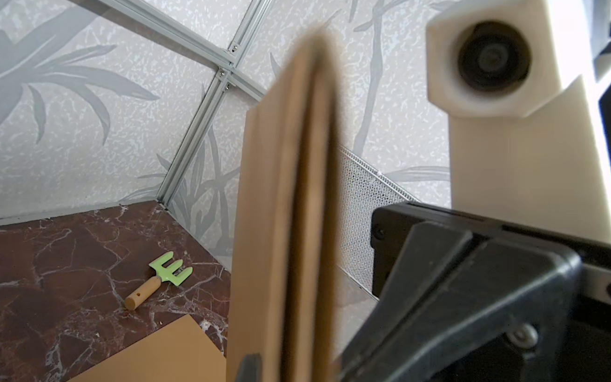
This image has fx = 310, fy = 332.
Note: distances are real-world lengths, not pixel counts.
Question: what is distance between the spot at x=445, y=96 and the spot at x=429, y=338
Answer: 7.0 cm.

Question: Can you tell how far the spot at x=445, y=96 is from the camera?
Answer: 10.9 cm.

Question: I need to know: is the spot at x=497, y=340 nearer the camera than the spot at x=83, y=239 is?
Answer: Yes.

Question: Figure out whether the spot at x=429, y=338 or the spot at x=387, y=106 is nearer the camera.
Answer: The spot at x=429, y=338.

